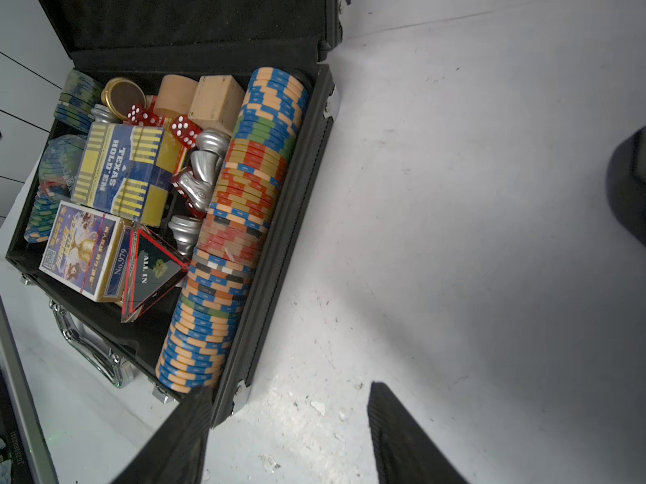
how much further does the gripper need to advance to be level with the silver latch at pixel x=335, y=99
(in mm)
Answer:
144 mm
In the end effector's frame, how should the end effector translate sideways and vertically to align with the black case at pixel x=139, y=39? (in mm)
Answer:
137 mm left and 133 mm up
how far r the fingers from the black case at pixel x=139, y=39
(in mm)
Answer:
298 mm
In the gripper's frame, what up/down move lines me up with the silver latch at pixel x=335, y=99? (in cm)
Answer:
8.8 cm up
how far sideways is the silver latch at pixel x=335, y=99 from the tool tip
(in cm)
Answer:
2.8 cm right
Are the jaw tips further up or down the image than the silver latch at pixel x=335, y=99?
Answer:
down
